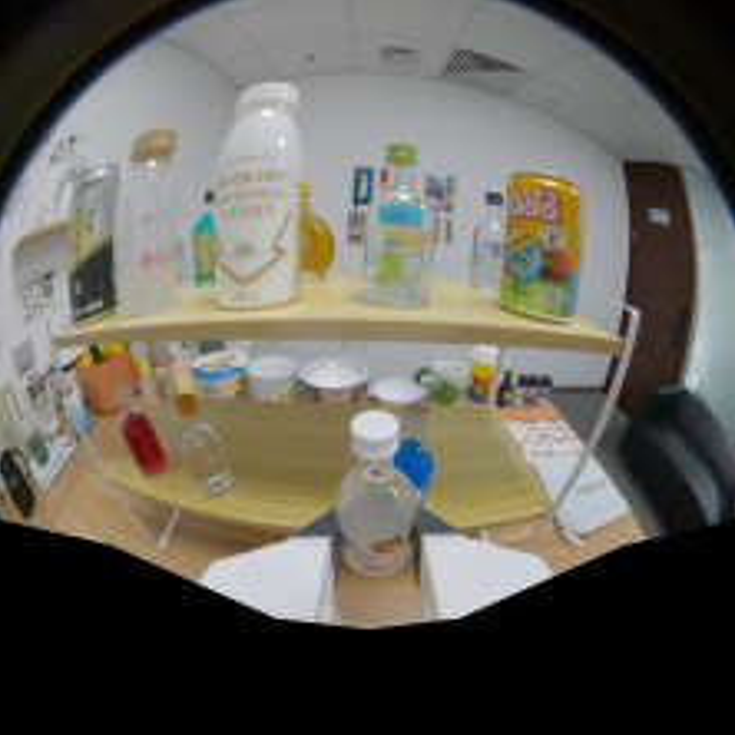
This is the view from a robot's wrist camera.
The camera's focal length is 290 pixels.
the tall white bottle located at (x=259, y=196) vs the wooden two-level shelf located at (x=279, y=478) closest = tall white bottle
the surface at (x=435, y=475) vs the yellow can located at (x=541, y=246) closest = yellow can located at (x=541, y=246)
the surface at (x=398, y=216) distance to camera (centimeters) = 13.3
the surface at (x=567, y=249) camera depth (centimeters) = 12.6
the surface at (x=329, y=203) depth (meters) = 1.680
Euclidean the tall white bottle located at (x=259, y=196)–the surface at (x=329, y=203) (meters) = 1.859
